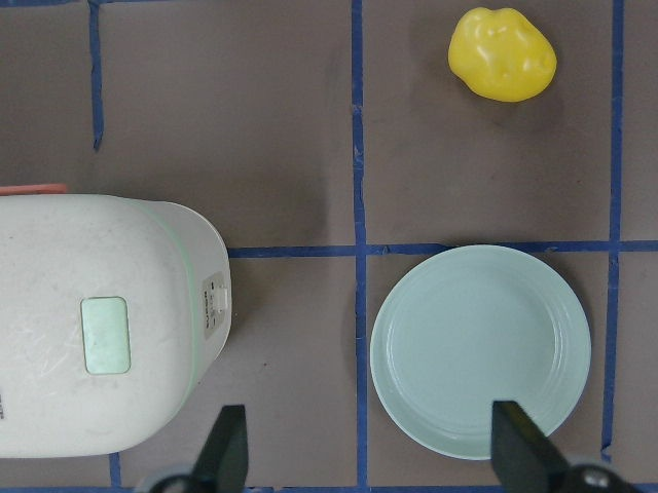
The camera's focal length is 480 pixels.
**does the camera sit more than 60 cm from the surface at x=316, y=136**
no

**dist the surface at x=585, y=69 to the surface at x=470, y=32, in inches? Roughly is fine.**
~5 in

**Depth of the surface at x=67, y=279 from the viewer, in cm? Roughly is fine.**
~27 cm

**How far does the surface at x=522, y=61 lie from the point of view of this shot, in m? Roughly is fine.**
~0.39 m

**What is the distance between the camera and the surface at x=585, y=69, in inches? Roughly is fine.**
~17 in

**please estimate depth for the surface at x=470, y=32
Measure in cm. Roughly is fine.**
~39 cm

